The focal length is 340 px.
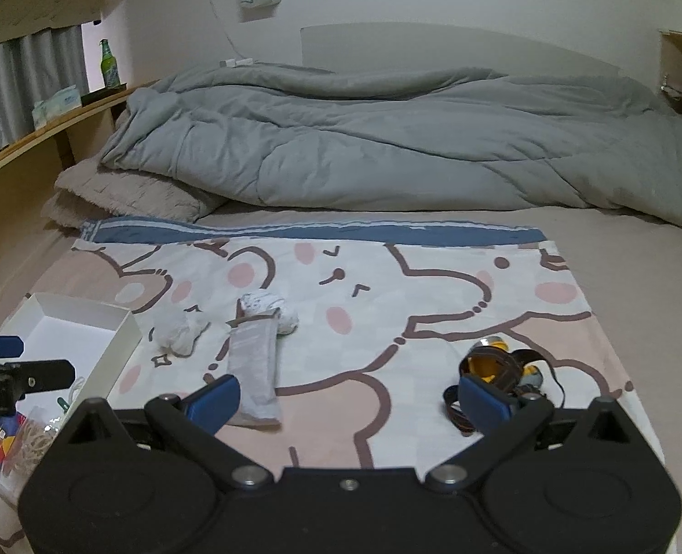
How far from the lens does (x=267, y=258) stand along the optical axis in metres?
0.516

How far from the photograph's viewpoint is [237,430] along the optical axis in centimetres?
31.0

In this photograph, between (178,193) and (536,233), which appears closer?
(536,233)

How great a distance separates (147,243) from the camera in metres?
0.604

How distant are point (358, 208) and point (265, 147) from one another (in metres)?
0.248

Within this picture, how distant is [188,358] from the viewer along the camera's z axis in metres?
0.396

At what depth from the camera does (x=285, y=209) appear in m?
0.716

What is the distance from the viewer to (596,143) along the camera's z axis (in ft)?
1.948

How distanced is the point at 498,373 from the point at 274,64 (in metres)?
1.081

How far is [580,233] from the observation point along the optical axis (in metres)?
0.554

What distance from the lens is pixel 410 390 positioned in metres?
0.335

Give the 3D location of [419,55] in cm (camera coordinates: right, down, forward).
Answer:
(24.7, -72.3, 91.7)

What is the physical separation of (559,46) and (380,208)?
962 mm

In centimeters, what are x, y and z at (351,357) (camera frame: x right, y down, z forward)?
(1.1, 9.1, 38.0)

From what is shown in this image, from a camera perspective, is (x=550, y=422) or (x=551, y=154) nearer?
(x=550, y=422)

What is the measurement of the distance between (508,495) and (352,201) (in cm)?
65.2

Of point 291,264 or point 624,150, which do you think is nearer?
point 291,264
